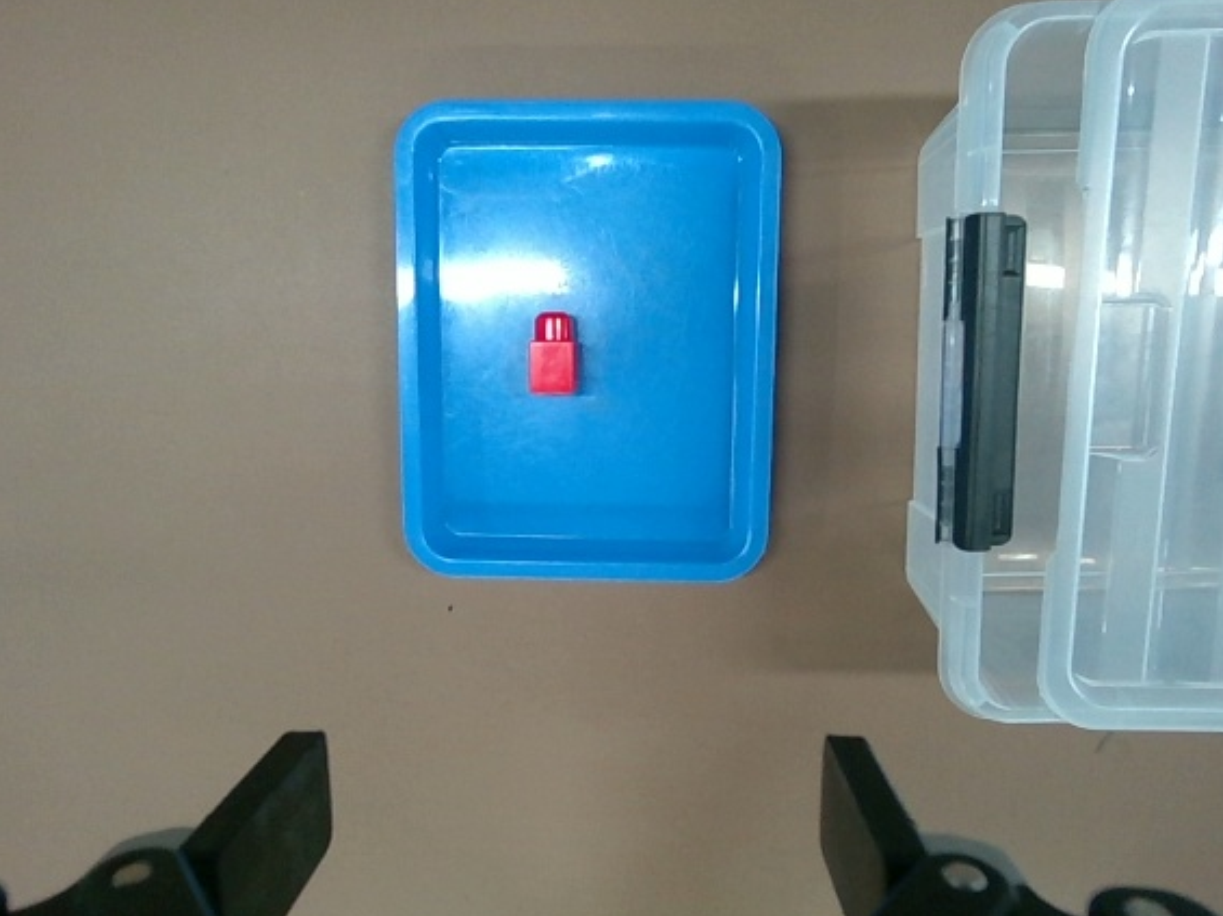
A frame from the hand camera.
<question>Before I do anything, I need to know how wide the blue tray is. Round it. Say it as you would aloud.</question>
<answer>Twenty-seven centimetres</answer>
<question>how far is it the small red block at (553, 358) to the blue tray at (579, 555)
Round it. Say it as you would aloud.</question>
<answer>Fifteen centimetres</answer>
